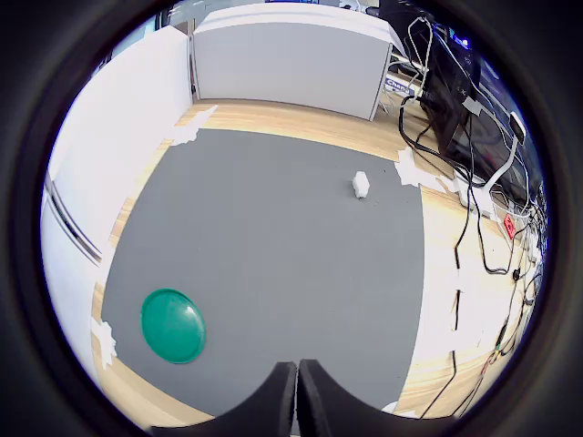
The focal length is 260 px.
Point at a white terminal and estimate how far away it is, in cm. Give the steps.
Pixel: (361, 186)
Opposite edges: (360, 171), (360, 198)
Size in the image = 198 - 171 = 27 px
Physical size: about 3.3 cm
Distance = focal length * physical size / size in the image = 260 * 3.3 / 27 = 31.8 cm
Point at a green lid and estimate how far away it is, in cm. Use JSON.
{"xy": [171, 325], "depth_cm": 22.2}
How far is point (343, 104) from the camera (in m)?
0.390
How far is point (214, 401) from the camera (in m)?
0.182
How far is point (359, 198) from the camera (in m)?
0.316
